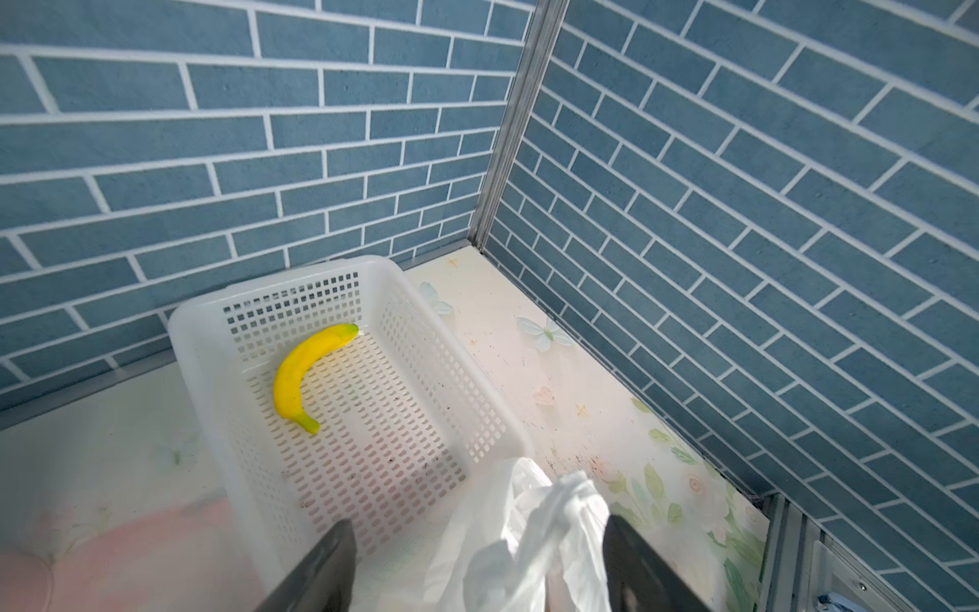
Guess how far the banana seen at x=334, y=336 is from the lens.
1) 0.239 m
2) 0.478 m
2) 0.478 m
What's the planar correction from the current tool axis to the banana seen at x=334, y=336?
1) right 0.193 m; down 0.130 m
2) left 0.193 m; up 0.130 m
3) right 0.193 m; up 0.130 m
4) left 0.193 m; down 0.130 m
4) left 0.193 m; down 0.130 m
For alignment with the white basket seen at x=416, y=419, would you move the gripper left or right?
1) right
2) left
2) left
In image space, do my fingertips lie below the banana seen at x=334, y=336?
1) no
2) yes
2) yes
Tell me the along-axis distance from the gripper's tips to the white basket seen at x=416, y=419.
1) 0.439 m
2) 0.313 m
2) 0.313 m
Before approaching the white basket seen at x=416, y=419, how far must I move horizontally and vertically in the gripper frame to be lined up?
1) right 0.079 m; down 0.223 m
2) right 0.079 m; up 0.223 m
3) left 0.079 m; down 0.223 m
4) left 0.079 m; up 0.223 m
3) left 0.079 m; down 0.223 m
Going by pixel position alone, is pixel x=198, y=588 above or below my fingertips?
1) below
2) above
1) below
